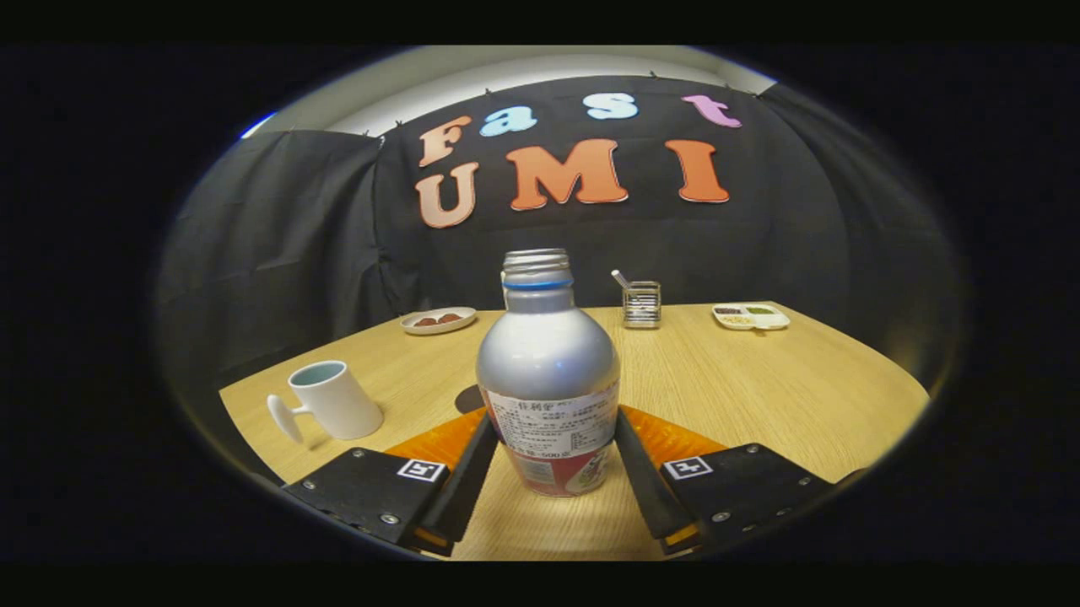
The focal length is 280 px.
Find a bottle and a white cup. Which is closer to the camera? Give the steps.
Bottle: at (547, 371), depth ≈ 10.1 cm
White cup: at (335, 398), depth ≈ 20.7 cm
Depths: 10.1 < 20.7
Closer: bottle
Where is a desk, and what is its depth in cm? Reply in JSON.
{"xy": [759, 388], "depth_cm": 24.8}
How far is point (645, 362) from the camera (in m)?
0.38
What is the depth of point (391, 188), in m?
0.91
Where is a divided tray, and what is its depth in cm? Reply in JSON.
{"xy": [751, 317], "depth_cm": 48.6}
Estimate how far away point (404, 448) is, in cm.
9.4
